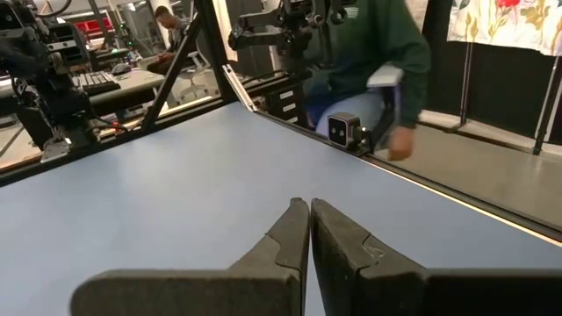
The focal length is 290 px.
the spot at x=375, y=159 depth beyond the spot at x=349, y=213 (m): 0.095
the spot at x=61, y=86 depth beyond the spot at x=321, y=182 (m): 0.176
the spot at x=528, y=88 depth beyond the spot at x=425, y=183 (m): 1.186
the spot at x=128, y=275 depth estimate (m): 0.035
real distance the spot at x=321, y=182 to the spot at x=128, y=275 (m): 0.356
